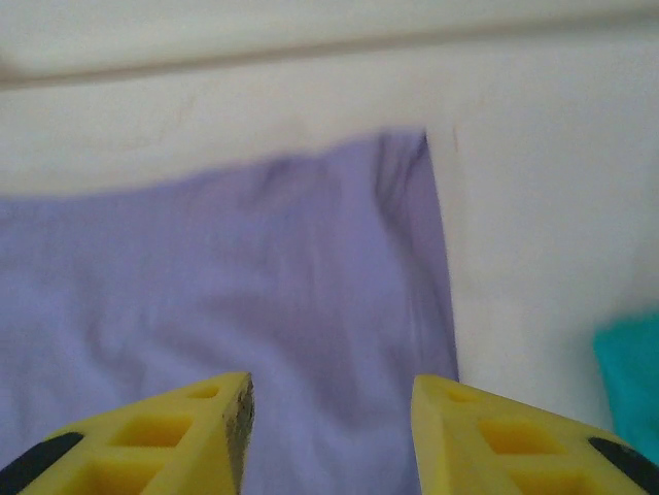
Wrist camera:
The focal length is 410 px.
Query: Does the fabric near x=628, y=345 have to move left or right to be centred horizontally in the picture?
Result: left
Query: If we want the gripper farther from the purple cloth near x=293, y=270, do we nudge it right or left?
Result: right
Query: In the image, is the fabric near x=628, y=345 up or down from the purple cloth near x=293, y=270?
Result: down
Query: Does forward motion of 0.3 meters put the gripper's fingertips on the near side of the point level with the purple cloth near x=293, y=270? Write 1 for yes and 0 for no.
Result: 0
